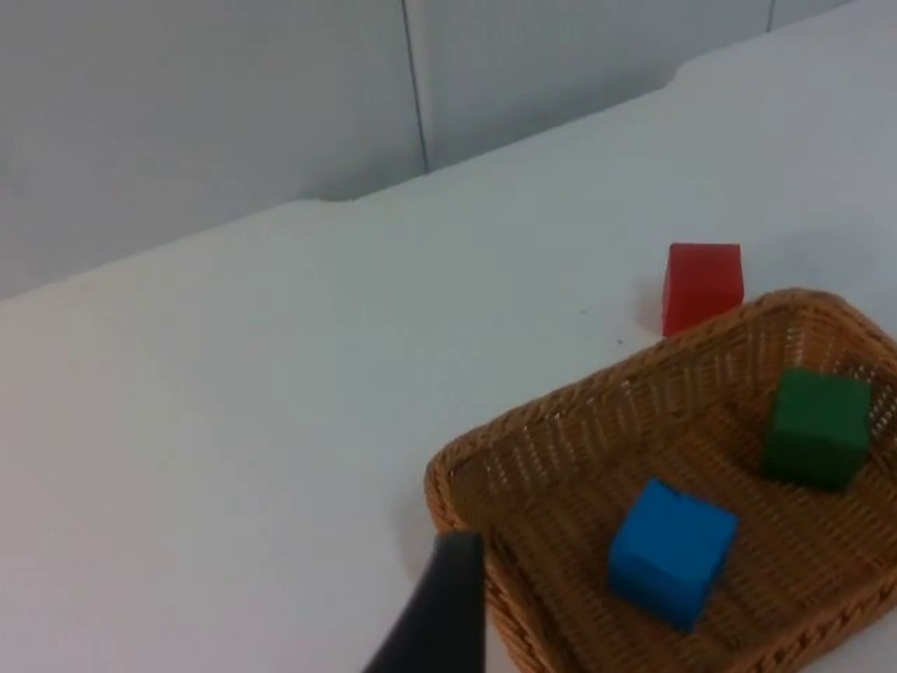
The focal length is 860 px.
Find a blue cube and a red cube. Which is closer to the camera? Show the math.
Blue cube: pixel (670, 546), depth ~ 44.3 cm
Red cube: pixel (705, 283), depth ~ 58.9 cm
Compare the depths: 44.3 < 58.9
Closer to the camera: blue cube
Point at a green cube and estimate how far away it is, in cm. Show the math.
Position in the image: (817, 440)
Opposite edges: (809, 485), (830, 376)
Span in the image = sqrt((830 - 809)**2 + (485 - 376)**2) = 111 px
Actual span ~ 6.5 cm
Depth = focal length * actual span / span in the image = 860 * 6.5 / 111 = 50.4 cm
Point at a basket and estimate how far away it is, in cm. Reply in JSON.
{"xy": [547, 480], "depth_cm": 52.7}
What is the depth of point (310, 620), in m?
0.50
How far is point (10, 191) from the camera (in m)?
0.66
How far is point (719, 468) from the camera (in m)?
0.53
